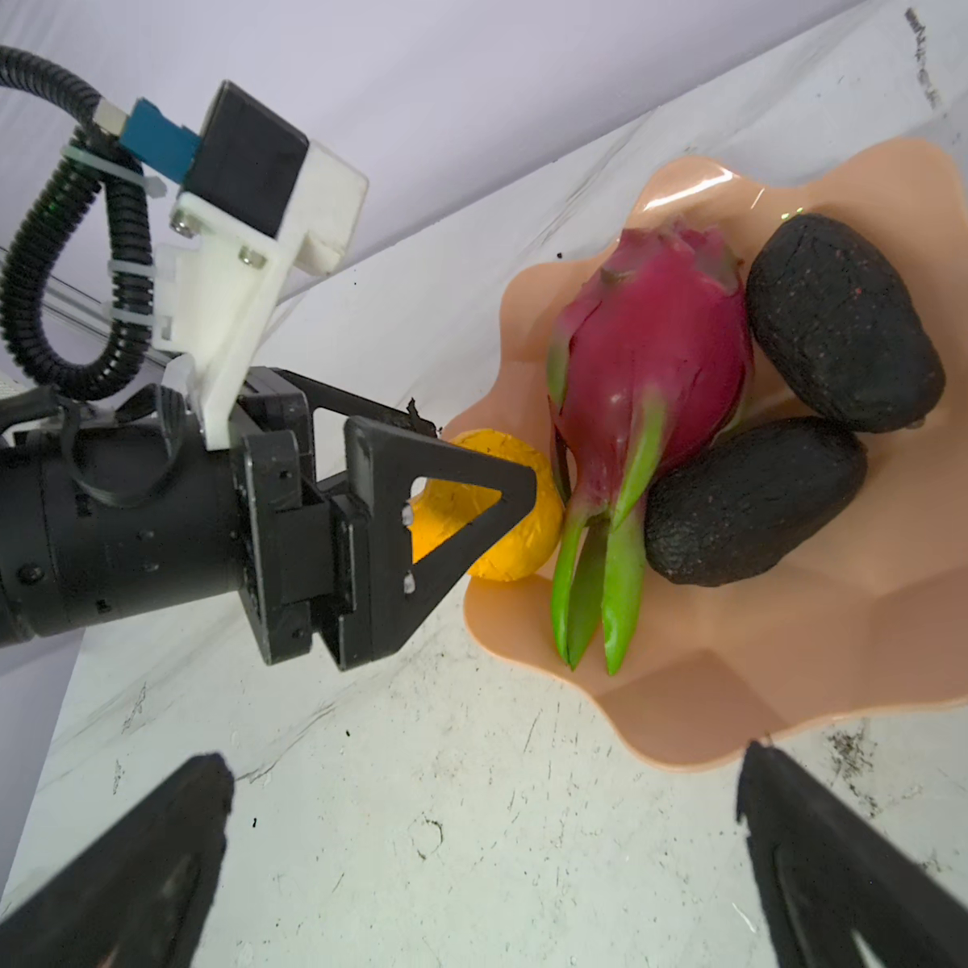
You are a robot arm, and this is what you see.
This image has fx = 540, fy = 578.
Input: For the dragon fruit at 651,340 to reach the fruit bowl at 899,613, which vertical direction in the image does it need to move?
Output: Down.
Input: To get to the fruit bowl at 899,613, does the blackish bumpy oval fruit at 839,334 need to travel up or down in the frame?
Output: Down.
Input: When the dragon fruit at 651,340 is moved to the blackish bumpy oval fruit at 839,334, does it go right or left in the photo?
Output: Right.
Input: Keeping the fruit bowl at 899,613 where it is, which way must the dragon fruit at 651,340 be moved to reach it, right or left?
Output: Right.
